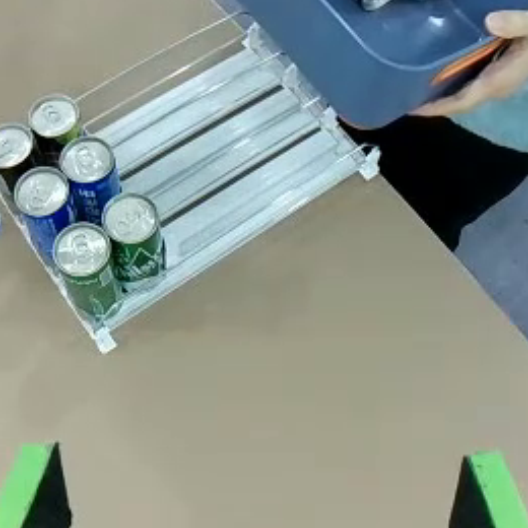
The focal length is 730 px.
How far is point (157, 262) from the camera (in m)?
0.72
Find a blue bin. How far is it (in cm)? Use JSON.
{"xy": [342, 49], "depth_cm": 54.7}
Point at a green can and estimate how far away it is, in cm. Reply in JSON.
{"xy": [80, 252], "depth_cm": 63.4}
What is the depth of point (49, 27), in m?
0.91
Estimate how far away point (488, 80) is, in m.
0.57
